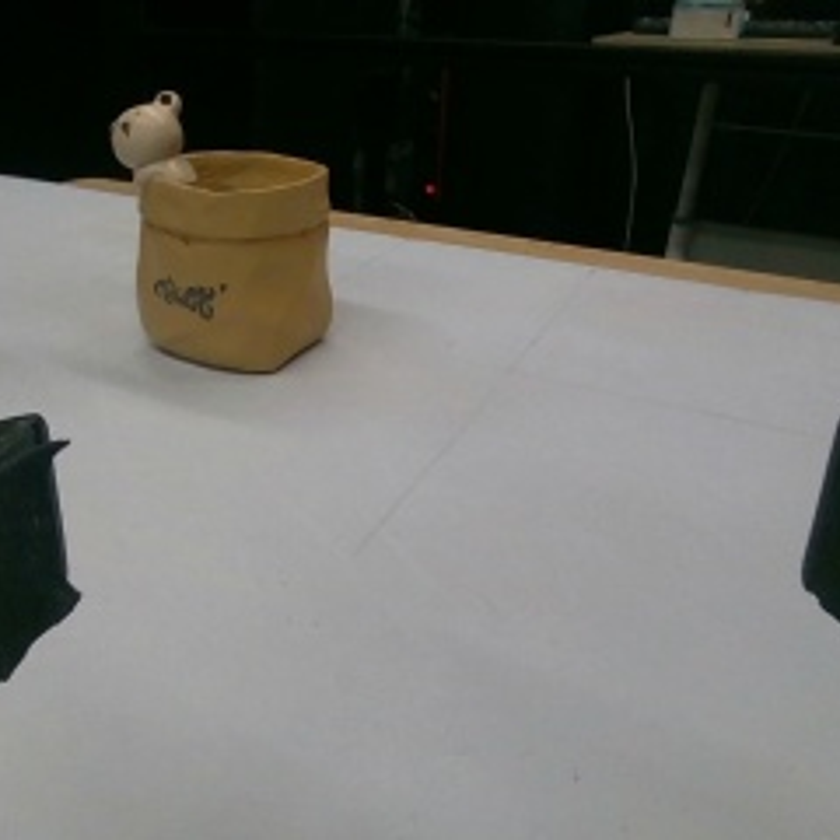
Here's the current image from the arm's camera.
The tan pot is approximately 3 in in width.
